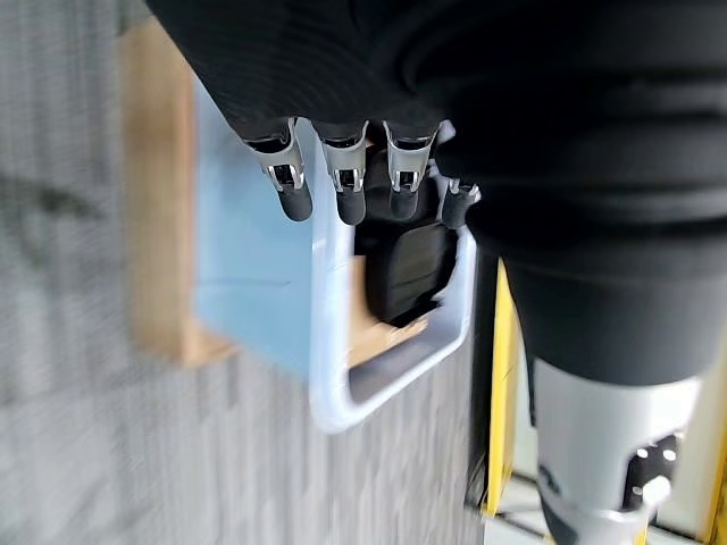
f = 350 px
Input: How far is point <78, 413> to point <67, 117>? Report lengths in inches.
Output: 16.1 inches.
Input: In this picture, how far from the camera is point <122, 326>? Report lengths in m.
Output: 0.544 metres.
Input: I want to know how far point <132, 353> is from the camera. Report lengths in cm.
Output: 56.3 centimetres.
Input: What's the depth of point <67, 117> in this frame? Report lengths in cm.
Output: 46.1 centimetres.
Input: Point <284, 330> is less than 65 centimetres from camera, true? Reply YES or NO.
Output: YES.
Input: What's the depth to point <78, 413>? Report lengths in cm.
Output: 51.7 centimetres.
